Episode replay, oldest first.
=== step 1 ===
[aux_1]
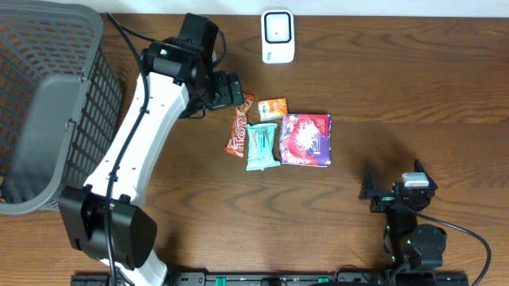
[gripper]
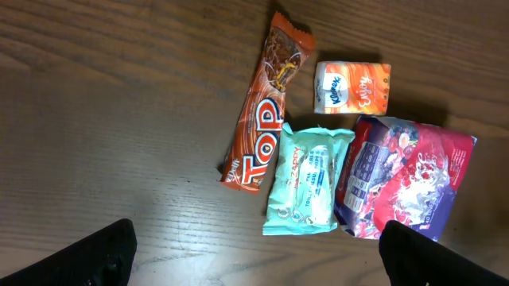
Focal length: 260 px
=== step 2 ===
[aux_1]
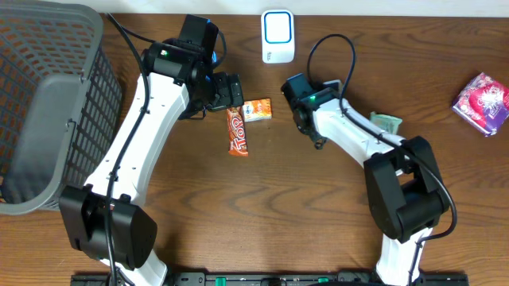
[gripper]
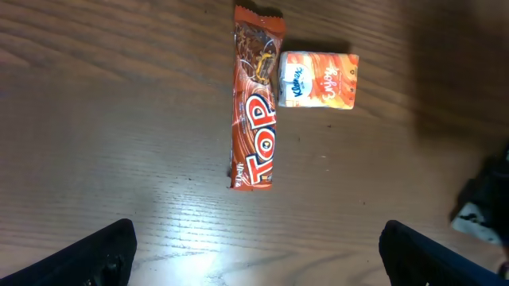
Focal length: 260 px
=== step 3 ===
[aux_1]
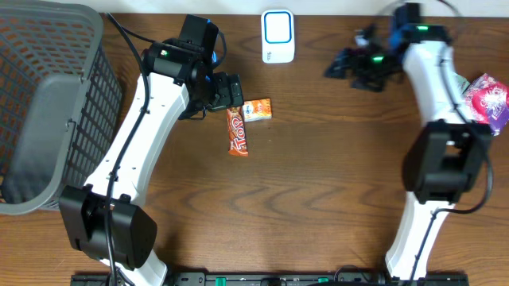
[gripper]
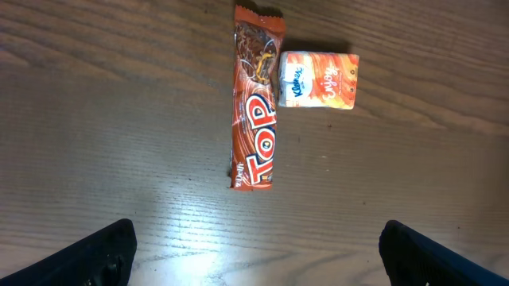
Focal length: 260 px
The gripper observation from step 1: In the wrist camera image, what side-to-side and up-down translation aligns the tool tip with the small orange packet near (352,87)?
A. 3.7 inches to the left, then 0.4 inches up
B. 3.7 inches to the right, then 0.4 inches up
B
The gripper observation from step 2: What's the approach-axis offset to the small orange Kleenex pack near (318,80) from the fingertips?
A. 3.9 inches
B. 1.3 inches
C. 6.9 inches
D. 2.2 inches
C
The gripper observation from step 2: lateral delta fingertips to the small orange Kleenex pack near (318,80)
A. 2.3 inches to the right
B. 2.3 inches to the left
A
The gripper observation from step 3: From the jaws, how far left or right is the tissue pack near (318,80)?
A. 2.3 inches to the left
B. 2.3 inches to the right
B
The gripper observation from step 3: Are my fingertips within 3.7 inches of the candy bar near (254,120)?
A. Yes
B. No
B
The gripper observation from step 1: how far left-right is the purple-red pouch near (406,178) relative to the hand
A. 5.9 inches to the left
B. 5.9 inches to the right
B
